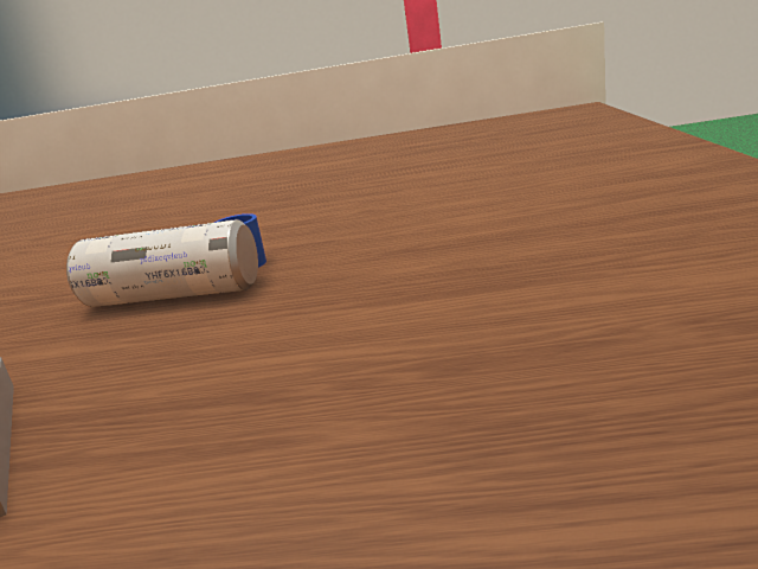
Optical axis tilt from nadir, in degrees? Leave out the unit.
68

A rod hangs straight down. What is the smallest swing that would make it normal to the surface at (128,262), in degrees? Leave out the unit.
63

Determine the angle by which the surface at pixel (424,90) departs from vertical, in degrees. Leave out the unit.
0

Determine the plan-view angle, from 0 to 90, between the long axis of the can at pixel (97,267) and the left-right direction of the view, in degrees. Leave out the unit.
5

